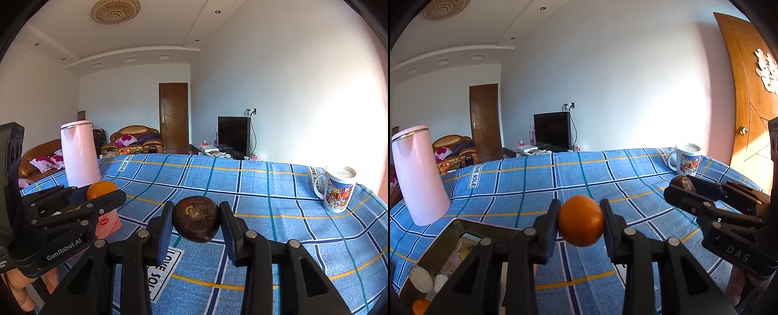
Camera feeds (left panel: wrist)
<question>i need the depth for the dark brown round fruit at 196,219
Report lengths in millimetres.</question>
<answer>103 millimeters.</answer>
<question>What's the depth of the point at 205,281 in this frame? Report lengths in millimetres.</question>
<answer>144 millimeters.</answer>
<question>Say the depth of the point at 180,227. Report lengths in millimetres.</question>
<answer>101 millimeters.</answer>
